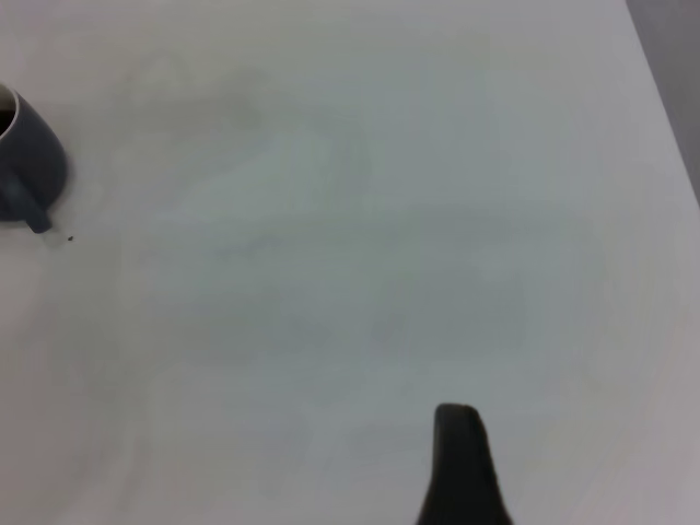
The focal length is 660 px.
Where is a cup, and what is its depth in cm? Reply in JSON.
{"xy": [27, 163], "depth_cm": 52.2}
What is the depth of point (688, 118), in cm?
65.3
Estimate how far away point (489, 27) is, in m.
0.662
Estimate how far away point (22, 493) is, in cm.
44.8
